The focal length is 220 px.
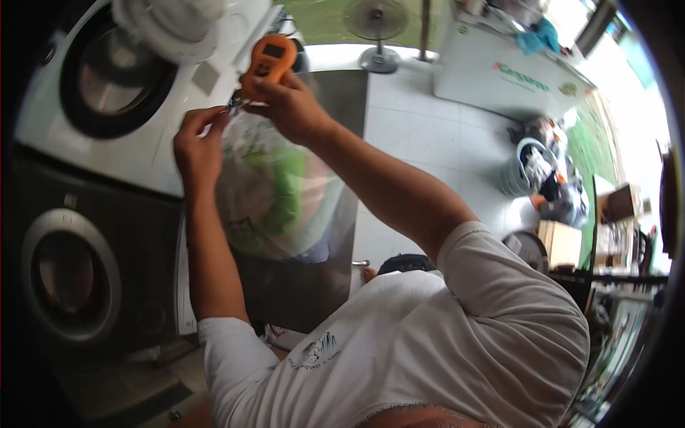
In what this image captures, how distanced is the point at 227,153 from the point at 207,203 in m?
0.184

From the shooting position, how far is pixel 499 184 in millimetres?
1283

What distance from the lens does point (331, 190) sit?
47.4 cm

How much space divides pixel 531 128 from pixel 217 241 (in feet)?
6.321

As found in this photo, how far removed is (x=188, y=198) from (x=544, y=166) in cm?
159.0

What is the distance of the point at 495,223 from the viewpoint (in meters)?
1.313

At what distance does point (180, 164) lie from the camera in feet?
0.745

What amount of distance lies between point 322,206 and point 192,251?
274 mm

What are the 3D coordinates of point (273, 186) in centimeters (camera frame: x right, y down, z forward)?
(-12.3, -2.9, 36.9)

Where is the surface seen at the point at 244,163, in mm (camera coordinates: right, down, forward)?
(-186, -75, 376)

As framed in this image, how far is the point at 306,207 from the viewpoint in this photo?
1.370 ft

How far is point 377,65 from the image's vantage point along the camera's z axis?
63.71 inches

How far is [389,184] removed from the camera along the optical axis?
28.2 centimetres

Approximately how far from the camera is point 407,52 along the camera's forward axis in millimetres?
1602

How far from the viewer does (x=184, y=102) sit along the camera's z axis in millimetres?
543

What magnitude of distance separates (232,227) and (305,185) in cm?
16.8

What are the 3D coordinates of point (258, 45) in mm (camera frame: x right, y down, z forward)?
(-122, -228, 237)
